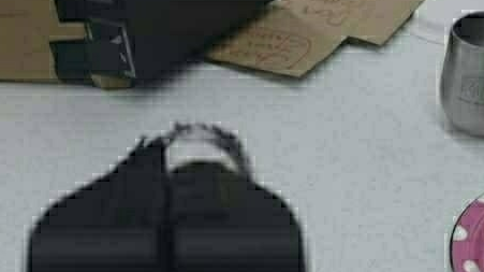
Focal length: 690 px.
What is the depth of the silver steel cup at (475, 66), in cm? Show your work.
Actual span ≈ 11.9 cm
Endpoints: (475, 12), (475, 135)
Apparent span = 135 − 12 = 123 px
Depth = focal length × actual span ÷ apparent span = 690 × 11.9 ÷ 123 = 66.8 cm
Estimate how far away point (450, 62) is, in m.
0.639
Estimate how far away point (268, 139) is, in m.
0.697
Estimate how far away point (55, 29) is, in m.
0.776
